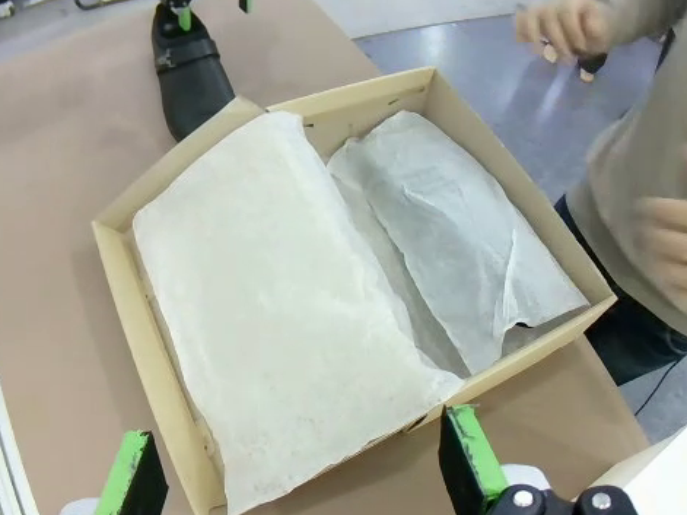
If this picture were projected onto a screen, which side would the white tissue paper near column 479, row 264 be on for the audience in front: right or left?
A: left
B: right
B: right
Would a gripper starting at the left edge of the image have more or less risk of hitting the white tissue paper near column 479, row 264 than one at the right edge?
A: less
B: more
A: less
